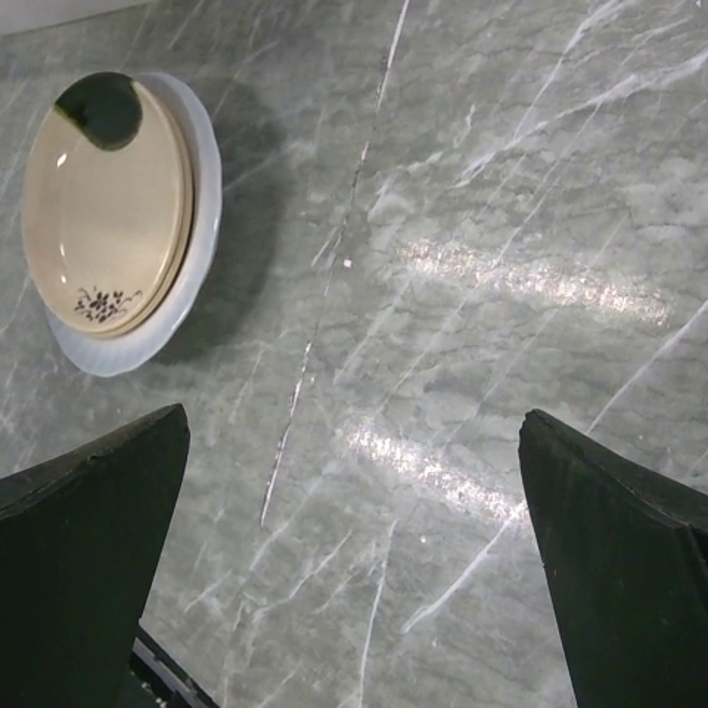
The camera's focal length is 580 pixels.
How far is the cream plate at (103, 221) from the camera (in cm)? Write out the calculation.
Actual span ≈ 15.0 cm
Opposite edges: (101, 334), (112, 75)
Apparent span = √((112 − 101)² + (334 − 75)²) = 259 px
Depth = focal length × actual span / apparent span = 580 × 15.0 / 259 = 33.6 cm
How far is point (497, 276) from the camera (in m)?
0.25
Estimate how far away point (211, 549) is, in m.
0.33
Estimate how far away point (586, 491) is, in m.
0.10
